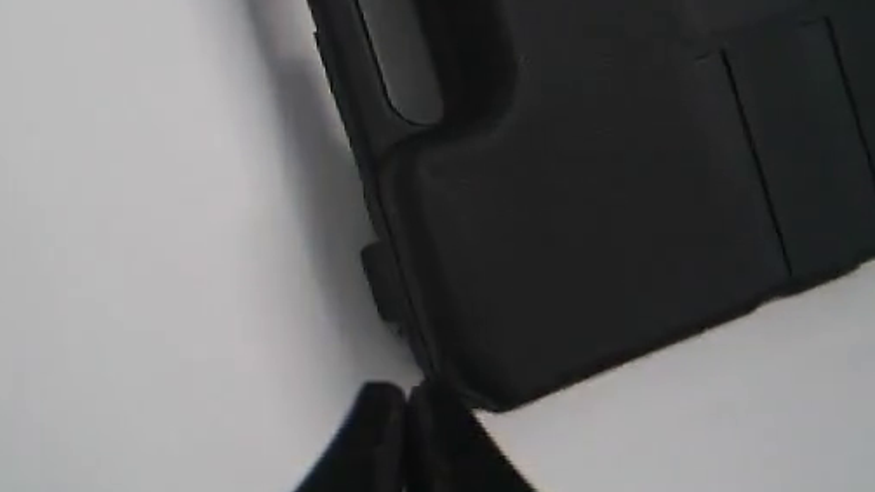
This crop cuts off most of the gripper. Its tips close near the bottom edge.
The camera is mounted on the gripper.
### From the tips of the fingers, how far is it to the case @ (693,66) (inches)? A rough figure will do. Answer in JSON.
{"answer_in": 7}

